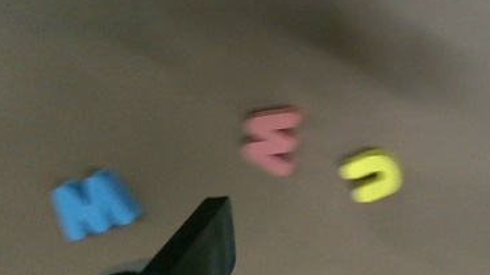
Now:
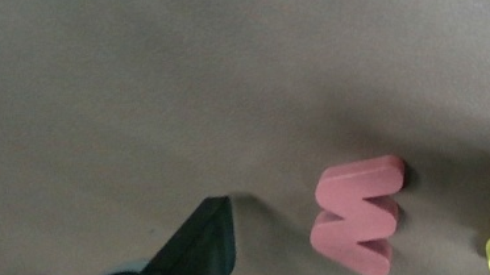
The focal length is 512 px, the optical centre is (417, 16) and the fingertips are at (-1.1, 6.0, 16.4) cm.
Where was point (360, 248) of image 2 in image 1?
[272, 157]
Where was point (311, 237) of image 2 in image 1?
[243, 150]
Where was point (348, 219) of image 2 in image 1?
[266, 141]
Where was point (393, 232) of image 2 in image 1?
[293, 149]
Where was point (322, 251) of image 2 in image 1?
[247, 159]
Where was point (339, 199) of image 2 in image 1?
[260, 128]
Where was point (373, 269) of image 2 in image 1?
[280, 169]
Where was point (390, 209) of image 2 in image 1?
[291, 136]
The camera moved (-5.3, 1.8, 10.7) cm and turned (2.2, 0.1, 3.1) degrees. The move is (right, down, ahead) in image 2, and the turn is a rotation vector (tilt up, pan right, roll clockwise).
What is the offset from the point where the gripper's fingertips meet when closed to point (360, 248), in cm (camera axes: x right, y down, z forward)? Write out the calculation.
In image 1: (272, 157)
Lens distortion: small
Corrected for the turn = (272, 157) rotated by (-2.2, -0.1, -3.1) degrees = (278, 186)
Shift in x = 278 - 360 = -82 px
Pixels from centre = 278 - 417 = -139 px
Depth = (focal length × move right - pixels from centre × move ahead) / shift = (512 × (-5.3) - (-139) × 10.7) / (-82) = (-2713.6 - (-1487.3)) / (-82) = -1226.3 / (-82) = 15.0 cm
Right of the camera = (x - centre x) × depth / focal length = (360 - 417) × 15.0 / 512 = -1.7 cm
Down from the camera = (y - centre y) × depth / focal length = (248 - 16) × 15.0 / 512 = 6.8 cm
Offset = (right, down, depth) - fingertips = (-1.7, 6.8, 15.0) - (-1.1, 6.0, 16.4) = (-0.6, 0.8, -1.4) cm
Would closing now pinch that exact spot? yes
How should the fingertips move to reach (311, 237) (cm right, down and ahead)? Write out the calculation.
In image 1: (243, 150)
Lens distortion: small
Corrected for the turn = (243, 150) rotated by (-2.2, -0.1, -3.1) degrees = (248, 181)
Shift in x = 248 - 311 = -63 px
Pixels from centre = 248 - 417 = -169 px
Depth = (focal length × move right - pixels from centre × move ahead) / shift = (512 × (-5.3) - (-169) × 10.7) / (-63) = (-2713.6 - (-1808.3)) / (-63) = -905.3 / (-63) = 14.4 cm
Right of the camera = (x - centre x) × depth / focal length = (311 - 417) × 14.4 / 512 = -3.0 cm
Down from the camera = (y - centre y) × depth / focal length = (237 - 16) × 14.4 / 512 = 6.2 cm
Offset = (right, down, depth) - fingertips = (-3.0, 6.2, 14.4) - (-1.1, 6.0, 16.4) = (-1.9, 0.2, -2.0) cm
Would closing now pinch that exact spot? yes
